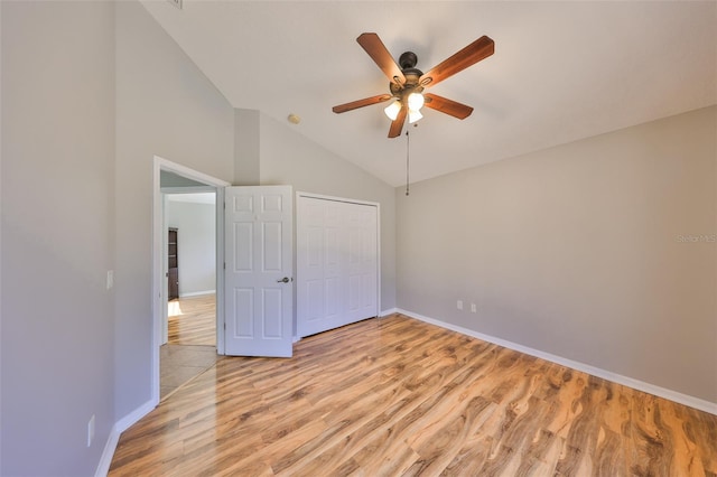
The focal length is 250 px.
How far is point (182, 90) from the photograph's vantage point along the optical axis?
7.83 ft

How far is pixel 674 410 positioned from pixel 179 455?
12.3ft

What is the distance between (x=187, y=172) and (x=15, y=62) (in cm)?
160

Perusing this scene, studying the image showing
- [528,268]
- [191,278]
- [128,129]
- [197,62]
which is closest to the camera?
[128,129]

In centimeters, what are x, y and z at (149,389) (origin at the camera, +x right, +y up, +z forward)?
(-172, -124, 209)

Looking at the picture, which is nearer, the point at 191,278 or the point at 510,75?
the point at 510,75

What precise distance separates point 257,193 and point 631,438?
12.6 ft

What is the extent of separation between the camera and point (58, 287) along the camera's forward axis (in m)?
1.17

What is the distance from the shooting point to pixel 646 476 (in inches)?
59.0

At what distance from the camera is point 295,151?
3.38 metres

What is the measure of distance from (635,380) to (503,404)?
4.49ft

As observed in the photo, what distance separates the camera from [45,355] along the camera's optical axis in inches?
41.9

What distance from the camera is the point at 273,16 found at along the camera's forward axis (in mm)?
1911

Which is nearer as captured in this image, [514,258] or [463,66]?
[463,66]

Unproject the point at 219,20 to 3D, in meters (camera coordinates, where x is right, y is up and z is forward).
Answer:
(-1.10, 1.72, 2.00)

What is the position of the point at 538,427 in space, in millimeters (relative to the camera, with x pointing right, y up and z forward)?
(1327, -1394, 1867)

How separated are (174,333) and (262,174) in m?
2.70

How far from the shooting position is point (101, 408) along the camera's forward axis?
1.59m

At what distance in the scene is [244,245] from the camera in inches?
117

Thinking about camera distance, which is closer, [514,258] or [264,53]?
[264,53]

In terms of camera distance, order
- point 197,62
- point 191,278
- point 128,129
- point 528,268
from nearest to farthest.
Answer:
1. point 128,129
2. point 197,62
3. point 528,268
4. point 191,278

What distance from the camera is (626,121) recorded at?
7.63 ft

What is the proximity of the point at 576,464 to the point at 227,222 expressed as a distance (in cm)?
358
